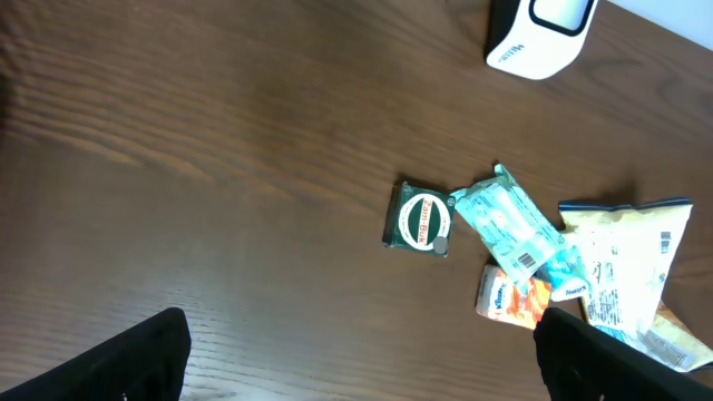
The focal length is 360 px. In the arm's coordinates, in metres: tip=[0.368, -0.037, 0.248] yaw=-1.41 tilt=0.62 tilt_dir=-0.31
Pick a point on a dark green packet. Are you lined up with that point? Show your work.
Dark green packet: pixel (419, 218)
Going straight down, the gripper lands at: (273, 258)
Offset right in the image ≈ 0.137 m
Offset up in the image ≈ 0.039 m
Image right, in the arm's axes = (cos(yaw), sin(yaw)) = (cos(-1.41), sin(-1.41)) = (0.160, -0.987)
Image up, in the arm's axes = (-sin(yaw), cos(yaw)) = (0.987, 0.160)
Move = offset right * image right + offset up * image up = 0.137 * (0.160, -0.987) + 0.039 * (0.987, 0.160) = (0.060, -0.129) m
Goal = tip + move = (0.368, -0.037) + (0.060, -0.129) = (0.428, -0.166) m
Length of the move = sqrt(0.060^2 + (-0.129)^2) = 0.142 m
Lined up (within 0.02 m)? 0.142 >= 0.02, so no
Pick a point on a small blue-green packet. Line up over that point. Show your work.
Small blue-green packet: pixel (524, 241)
Going straight down, the gripper lands at: (273, 258)
Offset right in the image ≈ 0.249 m
Offset up in the image ≈ 0.017 m
Image right, in the arm's axes = (cos(yaw), sin(yaw)) = (cos(-1.41), sin(-1.41)) = (0.160, -0.987)
Image up, in the arm's axes = (-sin(yaw), cos(yaw)) = (0.987, 0.160)
Move = offset right * image right + offset up * image up = 0.249 * (0.160, -0.987) + 0.017 * (0.987, 0.160) = (0.057, -0.243) m
Goal = tip + move = (0.368, -0.037) + (0.057, -0.243) = (0.425, -0.280) m
Length of the move = sqrt(0.057^2 + (-0.243)^2) = 0.250 m
Lined up before moving (within 0.02 m)? 0.250 >= 0.02, so no
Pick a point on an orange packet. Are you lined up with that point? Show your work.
Orange packet: pixel (514, 307)
Going straight down, the gripper lands at: (273, 258)
Offset right in the image ≈ 0.248 m
Offset up in the image ≈ -0.053 m
Image right, in the arm's axes = (cos(yaw), sin(yaw)) = (cos(-1.41), sin(-1.41)) = (0.160, -0.987)
Image up, in the arm's axes = (-sin(yaw), cos(yaw)) = (0.987, 0.160)
Move = offset right * image right + offset up * image up = 0.248 * (0.160, -0.987) + (-0.053) * (0.987, 0.160) = (-0.013, -0.253) m
Goal = tip + move = (0.368, -0.037) + (-0.013, -0.253) = (0.355, -0.290) m
Length of the move = sqrt((-0.013)^2 + (-0.253)^2) = 0.253 m
Lined up (within 0.02 m)? 0.253 >= 0.02, so no
